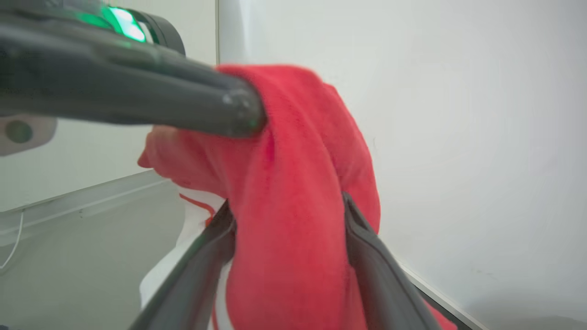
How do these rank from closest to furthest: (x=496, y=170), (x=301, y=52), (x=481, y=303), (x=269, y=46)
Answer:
(x=496, y=170), (x=481, y=303), (x=301, y=52), (x=269, y=46)

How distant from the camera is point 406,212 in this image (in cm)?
61.2

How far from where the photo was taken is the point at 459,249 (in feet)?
1.734

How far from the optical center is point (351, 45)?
23.63 inches

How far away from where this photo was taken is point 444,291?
0.587 meters

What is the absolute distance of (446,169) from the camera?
0.506 m

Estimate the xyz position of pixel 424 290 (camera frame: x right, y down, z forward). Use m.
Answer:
(0.367, 0.303, 0.613)

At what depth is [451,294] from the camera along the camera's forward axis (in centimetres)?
57.3

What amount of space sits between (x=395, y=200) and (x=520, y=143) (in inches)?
11.70

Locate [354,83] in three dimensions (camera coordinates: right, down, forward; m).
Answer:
(0.171, -0.277, 0.626)

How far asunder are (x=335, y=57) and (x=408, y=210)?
1.585 ft

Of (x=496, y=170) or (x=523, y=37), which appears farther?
(x=496, y=170)

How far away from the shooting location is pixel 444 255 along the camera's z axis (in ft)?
1.845

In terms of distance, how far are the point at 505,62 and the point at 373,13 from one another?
1.012 feet

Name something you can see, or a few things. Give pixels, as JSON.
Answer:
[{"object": "clothing", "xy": [293, 193]}]

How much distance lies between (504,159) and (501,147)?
0.024 m

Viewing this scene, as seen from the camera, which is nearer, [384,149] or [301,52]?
[384,149]

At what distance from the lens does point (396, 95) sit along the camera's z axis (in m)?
0.545
